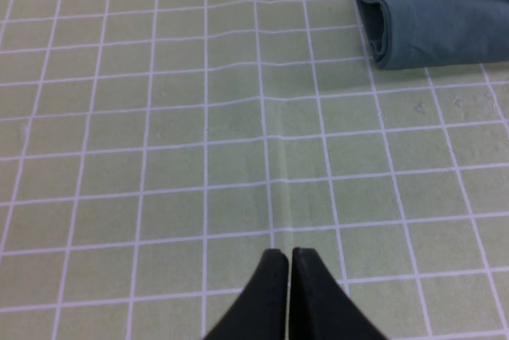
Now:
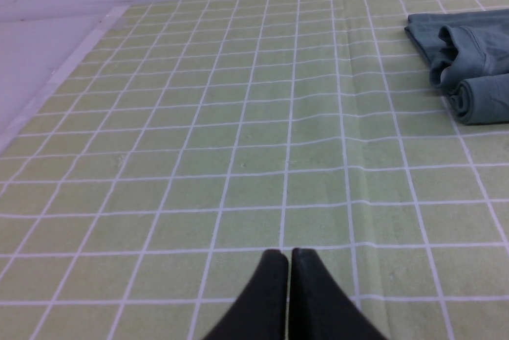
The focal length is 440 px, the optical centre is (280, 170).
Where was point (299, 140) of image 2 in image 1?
[217, 99]
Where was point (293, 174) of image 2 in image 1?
[213, 147]
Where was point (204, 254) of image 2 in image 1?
[131, 248]
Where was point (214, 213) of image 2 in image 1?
[135, 198]
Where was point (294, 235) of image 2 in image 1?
[217, 221]
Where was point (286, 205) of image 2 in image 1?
[207, 186]
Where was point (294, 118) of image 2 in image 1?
[210, 67]
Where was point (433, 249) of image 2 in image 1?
[342, 230]
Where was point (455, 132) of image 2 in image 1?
[372, 88]
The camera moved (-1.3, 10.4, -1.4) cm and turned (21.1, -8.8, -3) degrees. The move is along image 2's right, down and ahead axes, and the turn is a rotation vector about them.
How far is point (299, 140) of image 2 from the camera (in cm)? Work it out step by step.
Match in image 1: (217, 99)
Lens distortion: small
With the camera's turn undone = (217, 99) rotated by (-21.1, 8.8, 3) degrees = (285, 262)
Disparity in y = 262 - 140 = 122 px
Pixels from centre = 262 - 170 = 92 px
Depth = (focal length * move down - pixels from centre * move ahead) / disparity = (440 * 10.4 - 92 * (-1.4)) / 122 = (4576 - (-128.8)) / 122 = 4704.8 / 122 = 38.6 cm
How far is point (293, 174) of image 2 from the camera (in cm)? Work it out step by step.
Match in image 1: (213, 147)
Lens distortion: small
With the camera's turn undone = (213, 147) rotated by (-21.1, 8.8, 3) degrees = (277, 312)
Disparity in y = 312 - 174 = 138 px
Pixels from centre = 312 - 170 = 142 px
Depth = (focal length * move down - pixels from centre * move ahead) / disparity = (440 * 10.4 - 142 * (-1.4)) / 138 = (4576 - (-198.8)) / 138 = 4774.8 / 138 = 34.6 cm
